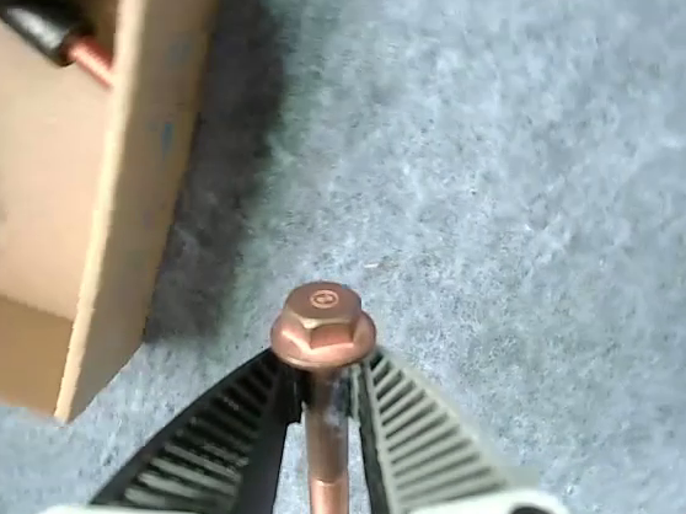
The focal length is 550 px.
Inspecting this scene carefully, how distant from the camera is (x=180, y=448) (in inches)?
3.64

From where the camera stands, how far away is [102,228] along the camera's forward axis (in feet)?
0.46

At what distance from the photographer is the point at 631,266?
0.18 meters

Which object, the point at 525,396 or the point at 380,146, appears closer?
the point at 380,146

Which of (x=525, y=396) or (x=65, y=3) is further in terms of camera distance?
(x=525, y=396)

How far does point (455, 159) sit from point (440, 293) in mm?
46

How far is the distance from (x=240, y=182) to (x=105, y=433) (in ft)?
0.42

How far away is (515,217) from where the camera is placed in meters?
0.18

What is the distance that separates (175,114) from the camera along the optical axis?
0.16 m

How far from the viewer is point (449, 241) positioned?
186 millimetres

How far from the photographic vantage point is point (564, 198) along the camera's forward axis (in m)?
0.18

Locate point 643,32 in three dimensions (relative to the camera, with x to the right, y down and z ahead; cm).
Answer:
(8.4, -6.3, 15.7)

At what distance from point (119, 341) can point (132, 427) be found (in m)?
0.06

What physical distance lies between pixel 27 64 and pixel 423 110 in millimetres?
126

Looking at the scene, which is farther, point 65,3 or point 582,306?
point 582,306

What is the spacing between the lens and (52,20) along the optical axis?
156 mm

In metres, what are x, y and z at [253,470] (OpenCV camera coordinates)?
(-0.014, 0.034, 0.089)

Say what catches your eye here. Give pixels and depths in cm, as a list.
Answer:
- cardboard box (85, 185): 19.1 cm
- copper bolt (325, 325): 11.3 cm
